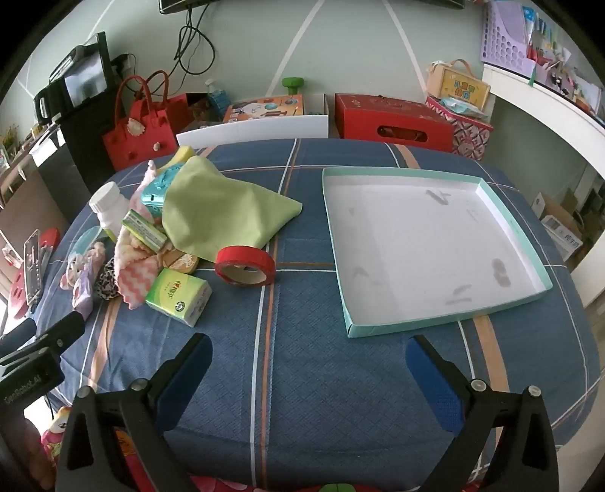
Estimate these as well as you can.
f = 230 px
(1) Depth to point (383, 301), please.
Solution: Approx. 21.5cm
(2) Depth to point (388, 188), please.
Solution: Approx. 31.9cm
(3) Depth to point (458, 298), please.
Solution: Approx. 20.8cm
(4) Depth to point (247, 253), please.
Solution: Approx. 19.7cm
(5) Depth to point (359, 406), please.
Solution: Approx. 16.0cm
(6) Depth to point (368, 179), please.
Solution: Approx. 32.0cm
